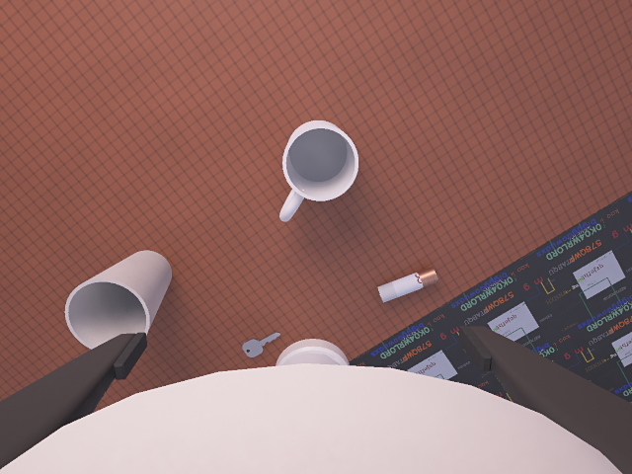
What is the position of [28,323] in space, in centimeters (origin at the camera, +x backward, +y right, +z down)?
(-51.3, -32.8, 9.9)

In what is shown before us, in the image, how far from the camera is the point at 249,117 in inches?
17.81

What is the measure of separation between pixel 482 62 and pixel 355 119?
135 mm

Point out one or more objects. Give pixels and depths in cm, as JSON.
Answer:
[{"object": "mug", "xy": [317, 164], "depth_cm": 46.4}, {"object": "key", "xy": [258, 345], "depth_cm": 52.4}, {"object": "battery", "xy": [408, 284], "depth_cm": 49.0}, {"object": "cup", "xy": [115, 303], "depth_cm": 46.0}]

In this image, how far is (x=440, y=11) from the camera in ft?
1.404

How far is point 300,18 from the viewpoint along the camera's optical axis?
0.427m

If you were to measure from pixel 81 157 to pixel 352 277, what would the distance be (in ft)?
1.022

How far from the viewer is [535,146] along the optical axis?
467 millimetres

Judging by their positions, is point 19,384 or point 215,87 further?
point 19,384

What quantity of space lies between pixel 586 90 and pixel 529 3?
104 mm

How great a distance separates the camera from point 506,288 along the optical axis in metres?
1.362

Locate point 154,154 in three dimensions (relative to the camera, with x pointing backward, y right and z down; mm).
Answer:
(-461, -166, -85)

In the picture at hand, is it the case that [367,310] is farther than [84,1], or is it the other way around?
[367,310]

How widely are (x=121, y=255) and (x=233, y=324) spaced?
0.145 meters

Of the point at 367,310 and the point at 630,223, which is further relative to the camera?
the point at 630,223

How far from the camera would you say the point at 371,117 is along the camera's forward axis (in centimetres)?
45.5

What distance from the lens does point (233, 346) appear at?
0.527 metres

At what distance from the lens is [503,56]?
0.441m
